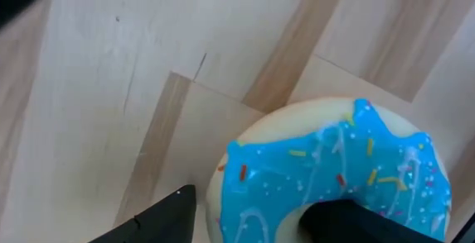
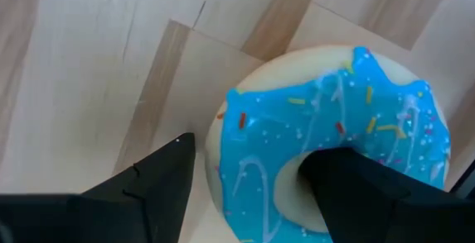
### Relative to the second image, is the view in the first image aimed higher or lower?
higher

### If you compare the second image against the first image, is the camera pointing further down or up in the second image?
down

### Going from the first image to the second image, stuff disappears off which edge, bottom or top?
top

